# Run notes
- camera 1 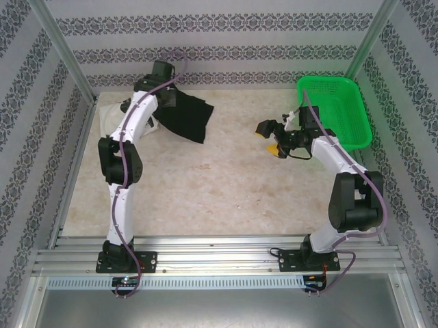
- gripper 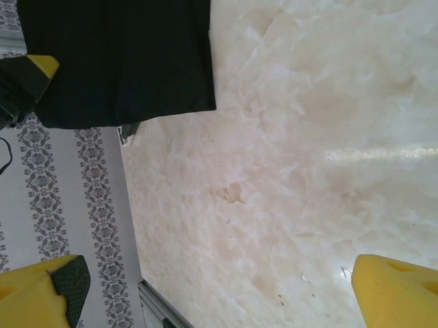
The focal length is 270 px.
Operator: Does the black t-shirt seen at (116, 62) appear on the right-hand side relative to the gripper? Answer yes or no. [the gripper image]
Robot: no
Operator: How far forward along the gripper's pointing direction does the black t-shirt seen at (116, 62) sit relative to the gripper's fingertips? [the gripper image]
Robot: 0.346m
